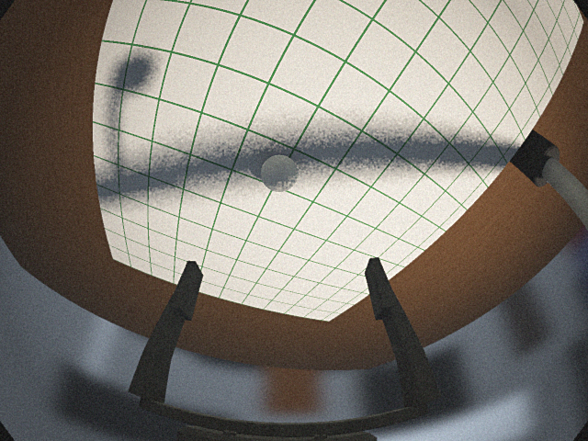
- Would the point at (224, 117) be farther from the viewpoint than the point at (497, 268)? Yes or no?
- No.
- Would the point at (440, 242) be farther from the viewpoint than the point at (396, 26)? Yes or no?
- Yes.
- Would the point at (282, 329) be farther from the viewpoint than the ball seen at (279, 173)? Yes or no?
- Yes.
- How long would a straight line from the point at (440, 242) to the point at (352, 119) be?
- Approx. 146.4 cm.
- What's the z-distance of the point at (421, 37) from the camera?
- Approx. 14.0 cm.
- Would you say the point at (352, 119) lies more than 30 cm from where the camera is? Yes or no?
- No.
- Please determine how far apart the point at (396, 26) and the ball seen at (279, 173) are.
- Approx. 19.4 cm.
